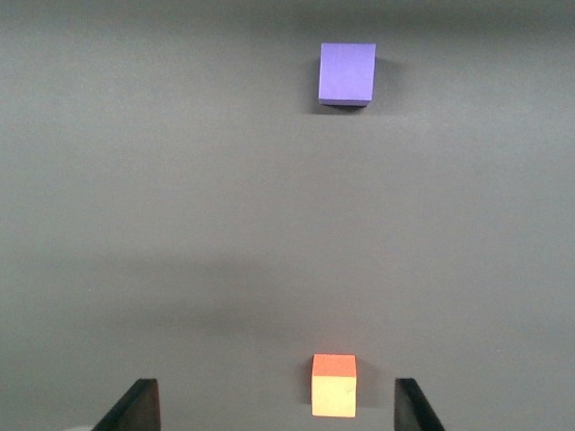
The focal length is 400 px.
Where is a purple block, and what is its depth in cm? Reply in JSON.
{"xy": [346, 72], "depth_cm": 45.5}
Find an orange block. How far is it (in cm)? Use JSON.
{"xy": [333, 385], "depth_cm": 55.3}
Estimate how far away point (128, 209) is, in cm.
57.8
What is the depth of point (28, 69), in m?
0.55
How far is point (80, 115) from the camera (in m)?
0.55
